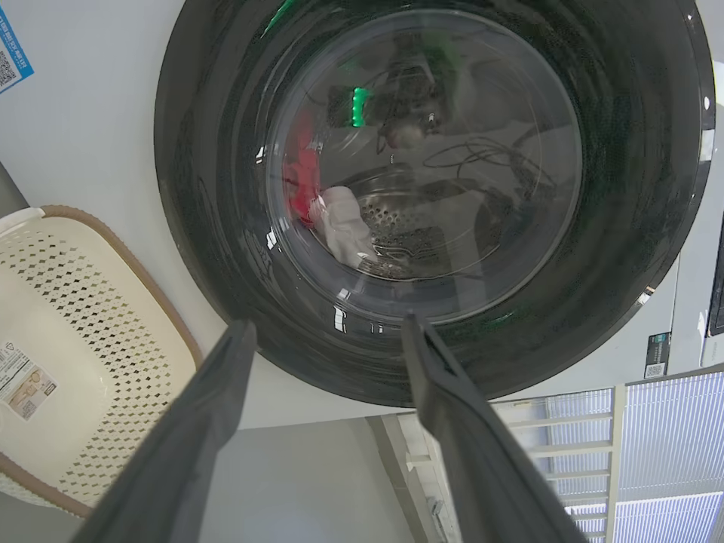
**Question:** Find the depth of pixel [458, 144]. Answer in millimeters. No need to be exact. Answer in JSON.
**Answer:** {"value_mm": 360}

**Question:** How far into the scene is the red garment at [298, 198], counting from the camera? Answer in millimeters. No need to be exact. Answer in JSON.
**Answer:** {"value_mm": 408}

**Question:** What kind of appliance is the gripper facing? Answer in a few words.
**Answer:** A front-loading washing machine

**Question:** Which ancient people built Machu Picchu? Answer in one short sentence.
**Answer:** The Inca built Machu Picchu.

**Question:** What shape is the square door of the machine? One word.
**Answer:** Round

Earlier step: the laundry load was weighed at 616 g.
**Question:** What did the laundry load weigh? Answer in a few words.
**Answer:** 616 g

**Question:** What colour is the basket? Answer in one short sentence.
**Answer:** The basket is cream with a brown rim.

